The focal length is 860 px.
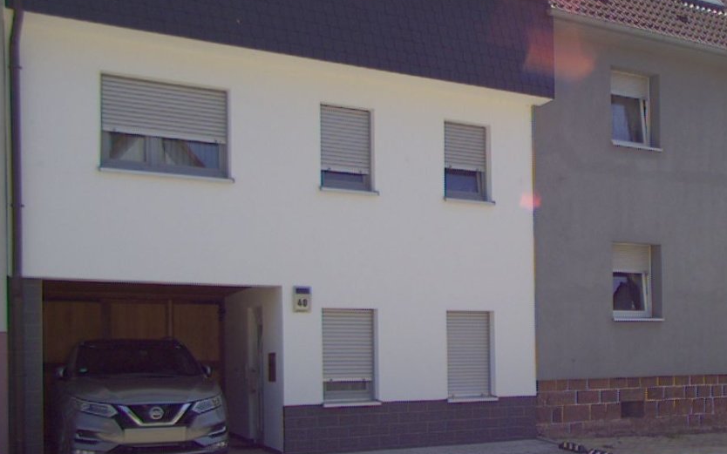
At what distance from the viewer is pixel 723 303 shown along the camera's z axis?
14.8m

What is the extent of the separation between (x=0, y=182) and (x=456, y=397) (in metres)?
6.47

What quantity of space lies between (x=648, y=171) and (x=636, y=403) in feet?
12.7

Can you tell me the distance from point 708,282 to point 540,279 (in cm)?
360

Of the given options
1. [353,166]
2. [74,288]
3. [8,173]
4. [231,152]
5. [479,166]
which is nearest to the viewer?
[8,173]

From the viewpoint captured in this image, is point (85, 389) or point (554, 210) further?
point (554, 210)

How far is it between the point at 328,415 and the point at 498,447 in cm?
240

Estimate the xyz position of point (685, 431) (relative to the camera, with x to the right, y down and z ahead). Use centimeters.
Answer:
(545, 329, 1369)

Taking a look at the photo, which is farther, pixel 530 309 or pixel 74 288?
pixel 74 288

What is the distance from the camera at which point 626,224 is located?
46.4 ft

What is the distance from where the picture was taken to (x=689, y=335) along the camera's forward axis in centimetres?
1449

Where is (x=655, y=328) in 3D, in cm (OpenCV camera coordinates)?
(502, 164, 1421)

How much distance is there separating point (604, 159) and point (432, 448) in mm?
5660

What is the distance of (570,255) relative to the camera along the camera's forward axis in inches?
537

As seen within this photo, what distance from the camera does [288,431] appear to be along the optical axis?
1167 centimetres

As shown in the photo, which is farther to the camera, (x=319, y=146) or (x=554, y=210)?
(x=554, y=210)

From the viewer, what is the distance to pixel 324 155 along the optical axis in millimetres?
12562

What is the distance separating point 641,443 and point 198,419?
6299 millimetres

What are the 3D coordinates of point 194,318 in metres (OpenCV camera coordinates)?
(-2.83, 1.54, 15.32)

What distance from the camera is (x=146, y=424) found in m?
9.74

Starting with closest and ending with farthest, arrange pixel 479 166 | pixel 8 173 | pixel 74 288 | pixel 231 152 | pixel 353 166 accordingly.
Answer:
pixel 8 173 → pixel 231 152 → pixel 353 166 → pixel 479 166 → pixel 74 288

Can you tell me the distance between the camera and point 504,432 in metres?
12.9

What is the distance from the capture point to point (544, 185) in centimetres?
1356
